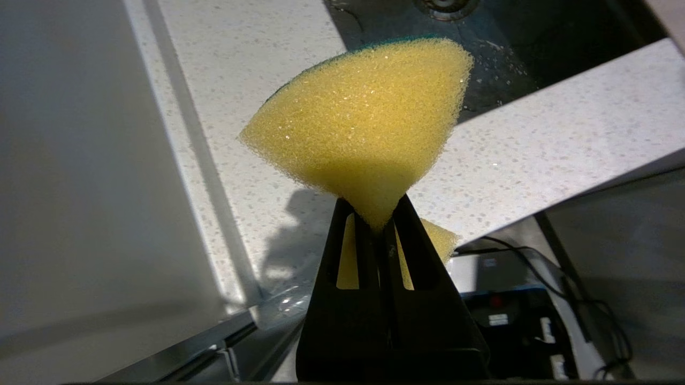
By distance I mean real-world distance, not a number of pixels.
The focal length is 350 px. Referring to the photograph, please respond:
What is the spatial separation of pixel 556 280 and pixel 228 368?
0.96 m

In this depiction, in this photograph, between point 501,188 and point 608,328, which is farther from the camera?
point 608,328

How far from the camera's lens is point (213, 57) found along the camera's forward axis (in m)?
0.33

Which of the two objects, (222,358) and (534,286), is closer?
(222,358)

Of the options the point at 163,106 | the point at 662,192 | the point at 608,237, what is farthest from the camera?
the point at 608,237

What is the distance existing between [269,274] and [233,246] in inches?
1.63

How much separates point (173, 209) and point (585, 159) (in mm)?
337

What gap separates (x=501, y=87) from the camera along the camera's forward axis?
1.804 feet

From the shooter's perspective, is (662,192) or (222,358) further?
(662,192)

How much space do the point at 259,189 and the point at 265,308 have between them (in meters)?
0.10

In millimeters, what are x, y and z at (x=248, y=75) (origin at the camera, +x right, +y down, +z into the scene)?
(-92, -115, 326)

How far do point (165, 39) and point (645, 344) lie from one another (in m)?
1.17

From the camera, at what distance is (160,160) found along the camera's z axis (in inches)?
9.67

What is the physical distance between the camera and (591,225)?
33.58 inches

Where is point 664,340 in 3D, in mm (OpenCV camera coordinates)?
(727, 326, 791)

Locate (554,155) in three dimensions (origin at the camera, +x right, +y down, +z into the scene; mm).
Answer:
(184, -37, 305)

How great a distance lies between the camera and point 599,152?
0.998 ft

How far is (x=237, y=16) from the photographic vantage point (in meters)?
0.34

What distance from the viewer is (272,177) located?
30.9cm

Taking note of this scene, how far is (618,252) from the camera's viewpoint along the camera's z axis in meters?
0.80

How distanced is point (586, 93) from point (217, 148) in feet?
1.11

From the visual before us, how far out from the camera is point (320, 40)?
331mm

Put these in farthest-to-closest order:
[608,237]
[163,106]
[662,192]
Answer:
[608,237], [662,192], [163,106]
